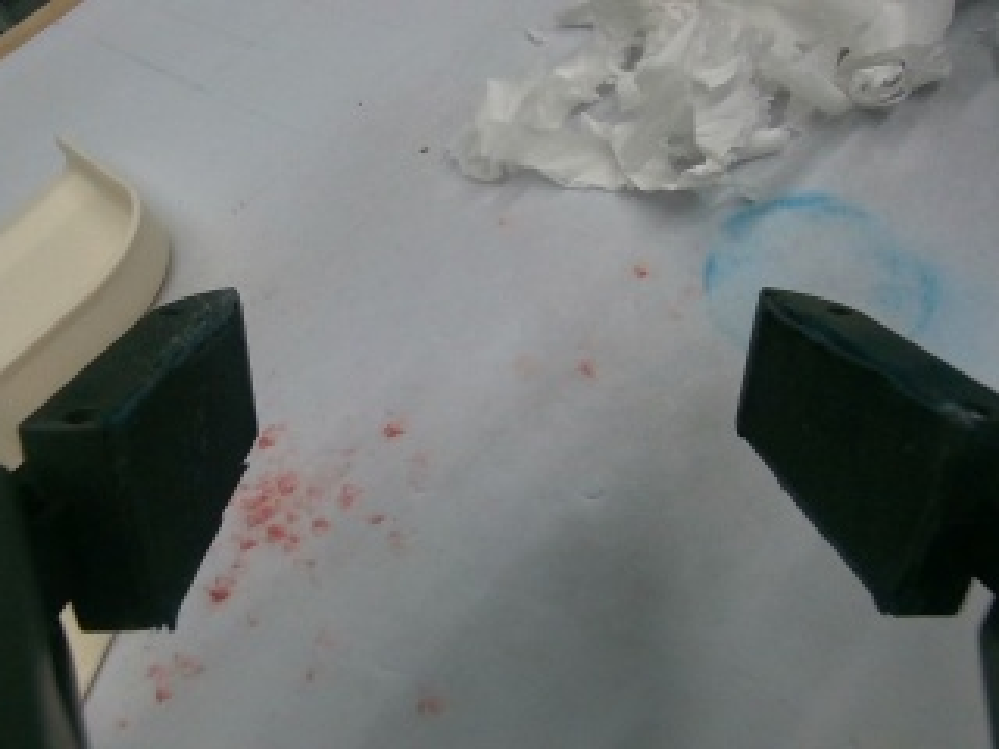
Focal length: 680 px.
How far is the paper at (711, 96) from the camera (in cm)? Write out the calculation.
Real size ≈ 11.0 cm
Endpoints: (482, 96), (906, 96)
Apparent size = 906 − 482 = 424 px
Distance = focal length × real size ÷ apparent size = 680 × 11.0 ÷ 424 = 17.6 cm
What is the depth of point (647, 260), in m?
0.162
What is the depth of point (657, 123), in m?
0.168
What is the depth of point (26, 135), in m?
0.289
